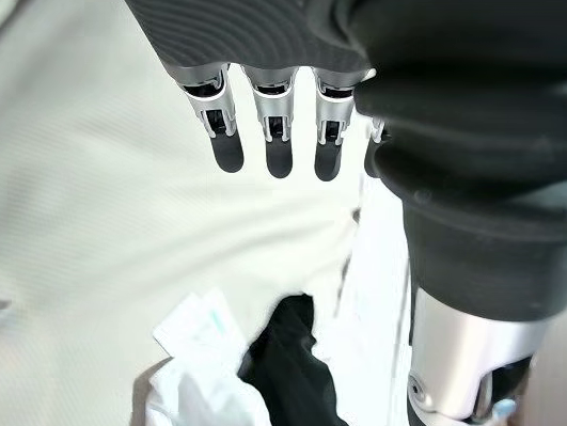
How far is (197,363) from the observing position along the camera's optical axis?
0.983 ft

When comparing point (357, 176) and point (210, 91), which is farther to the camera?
point (357, 176)

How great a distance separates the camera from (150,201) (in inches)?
11.39

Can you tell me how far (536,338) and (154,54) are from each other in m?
0.351

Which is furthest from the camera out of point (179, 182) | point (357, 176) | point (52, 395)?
point (357, 176)

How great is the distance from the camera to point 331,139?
0.163m

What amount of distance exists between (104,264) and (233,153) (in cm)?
16.1

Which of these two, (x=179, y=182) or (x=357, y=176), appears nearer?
(x=179, y=182)

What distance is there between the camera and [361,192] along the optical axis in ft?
1.952

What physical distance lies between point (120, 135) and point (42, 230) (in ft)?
0.314

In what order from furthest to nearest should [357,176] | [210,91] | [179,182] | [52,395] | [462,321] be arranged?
[357,176] → [179,182] → [52,395] → [210,91] → [462,321]

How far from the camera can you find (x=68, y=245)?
0.849ft

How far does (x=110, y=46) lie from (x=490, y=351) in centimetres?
37.0

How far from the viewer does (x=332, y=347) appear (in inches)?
20.19

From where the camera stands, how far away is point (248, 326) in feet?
1.153

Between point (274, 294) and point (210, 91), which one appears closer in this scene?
point (210, 91)

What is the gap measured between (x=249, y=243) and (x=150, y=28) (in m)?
0.282

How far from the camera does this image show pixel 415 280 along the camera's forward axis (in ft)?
0.279

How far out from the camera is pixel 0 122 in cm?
29.2

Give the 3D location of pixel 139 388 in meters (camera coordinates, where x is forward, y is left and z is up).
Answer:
(0.262, 0.114, -0.139)

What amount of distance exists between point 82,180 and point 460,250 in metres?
0.287

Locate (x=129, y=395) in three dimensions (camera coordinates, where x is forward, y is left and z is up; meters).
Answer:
(0.257, 0.119, -0.143)

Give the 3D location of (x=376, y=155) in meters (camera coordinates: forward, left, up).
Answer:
(0.074, -0.020, 0.012)
